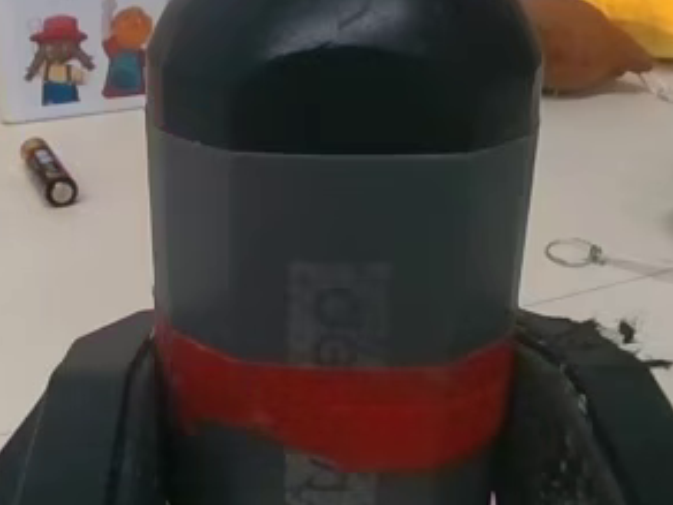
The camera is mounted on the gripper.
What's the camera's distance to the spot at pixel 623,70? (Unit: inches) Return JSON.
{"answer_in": 20.7}

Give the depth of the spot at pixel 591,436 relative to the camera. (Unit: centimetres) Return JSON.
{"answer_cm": 7.1}

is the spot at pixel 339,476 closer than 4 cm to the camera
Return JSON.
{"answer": false}

